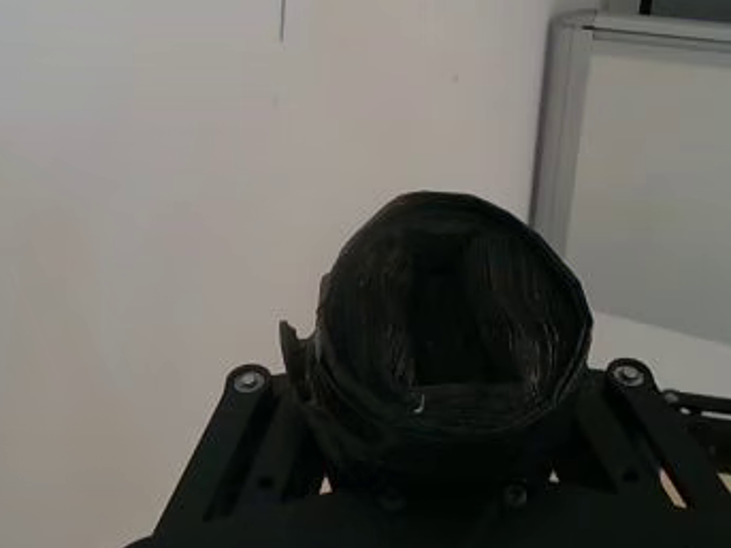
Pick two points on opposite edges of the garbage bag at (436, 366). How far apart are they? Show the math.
Actual size ≈ 5.0 cm
Edges: (436, 192), (436, 489)
Apparent size = 489 − 192 = 297 px
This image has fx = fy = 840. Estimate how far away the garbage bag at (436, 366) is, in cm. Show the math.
Depth = focal length × actual size ÷ apparent size = 840 × 5.0 ÷ 297 = 14.1 cm
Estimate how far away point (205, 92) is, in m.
0.340
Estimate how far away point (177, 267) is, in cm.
34.9
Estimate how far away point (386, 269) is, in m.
0.145
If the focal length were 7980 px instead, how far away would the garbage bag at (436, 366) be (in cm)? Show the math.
Depth = focal length × actual size ÷ apparent size = 7980 × 5.0 ÷ 297 = 134.3 cm
